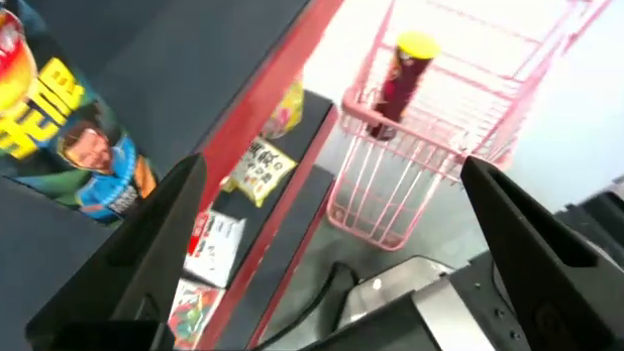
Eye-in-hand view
(1) Can you tell how far point (610, 75) is from the camera?
Solution: 1.46 m
(2) Could you check if point (214, 77) is closer to the camera than 0.15 m? (Y/N)
Solution: N
(3) Depth estimate for point (438, 227), please.
Solution: 1.23 m
(4) Depth reading at point (10, 193)?
Solution: 0.27 m
(5) quick q: point (243, 338) under 0.49 m from the cam? (Y/N)
Solution: N
(6) Checking: how far is point (590, 150) from my camera right now?
Solution: 1.41 m
(7) What's the straight distance from point (438, 227) over to point (214, 77)?
Solution: 1.11 m
